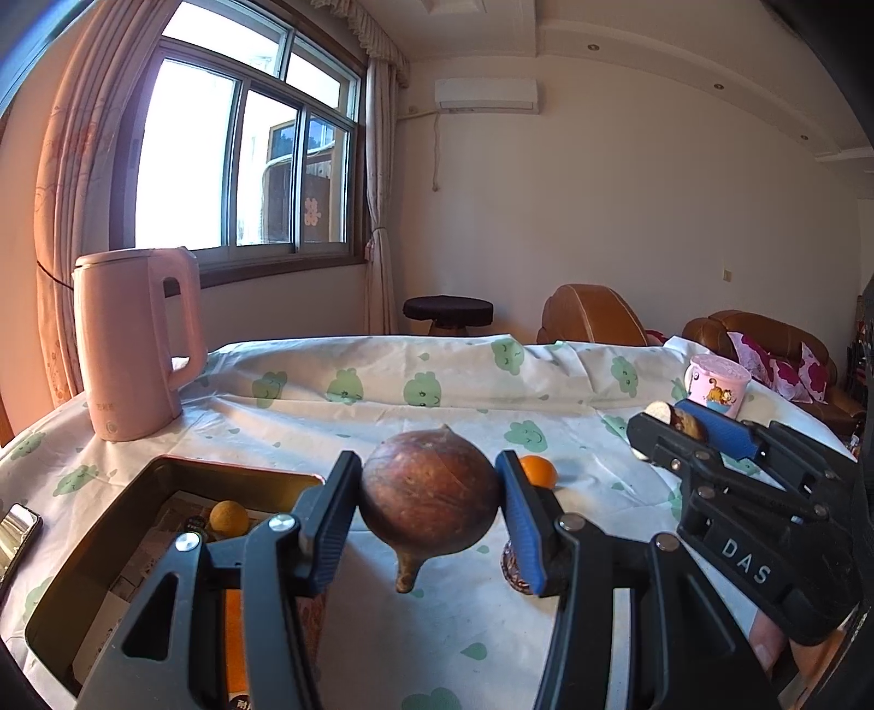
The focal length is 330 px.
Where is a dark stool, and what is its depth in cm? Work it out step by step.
Position in the image: (450, 314)
Opposite edges: (403, 314), (492, 317)
Size in pixels = sqrt((492 - 403)^2 + (317 - 314)^2) = 89 px
Physical size: about 56.5 cm
Depth = focal length * physical size / size in pixels = 330 * 56.5 / 89 = 209.5 cm
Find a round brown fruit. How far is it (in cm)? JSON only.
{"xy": [429, 489], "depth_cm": 9.1}
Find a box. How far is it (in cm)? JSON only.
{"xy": [223, 479], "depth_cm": 19.8}
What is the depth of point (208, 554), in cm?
6.3
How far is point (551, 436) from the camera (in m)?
0.332
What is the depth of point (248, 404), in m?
0.351
